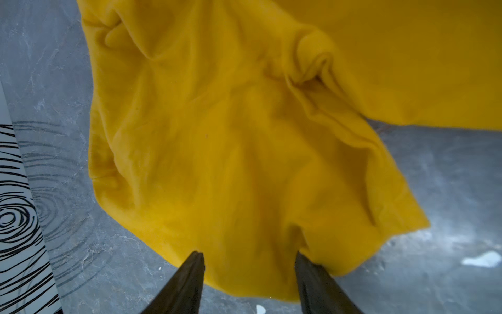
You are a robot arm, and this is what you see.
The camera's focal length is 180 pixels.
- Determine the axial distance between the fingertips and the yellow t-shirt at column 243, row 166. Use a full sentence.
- Measured along the approach axis, the fingertips are short of the yellow t-shirt at column 243, row 166 by 26 mm.
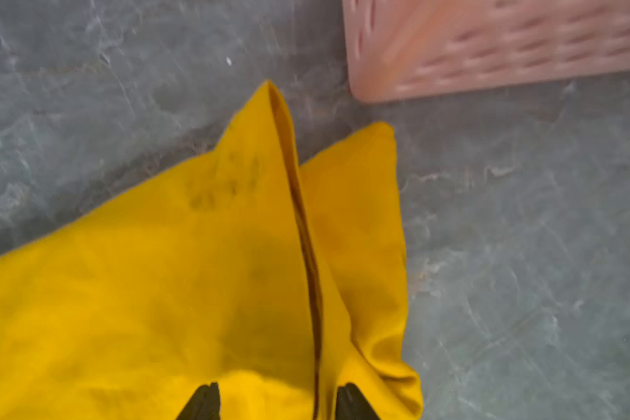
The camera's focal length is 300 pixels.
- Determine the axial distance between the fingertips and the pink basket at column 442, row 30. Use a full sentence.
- Measured along the approach axis, the fingertips are short of the pink basket at column 442, row 30 by 18 mm.
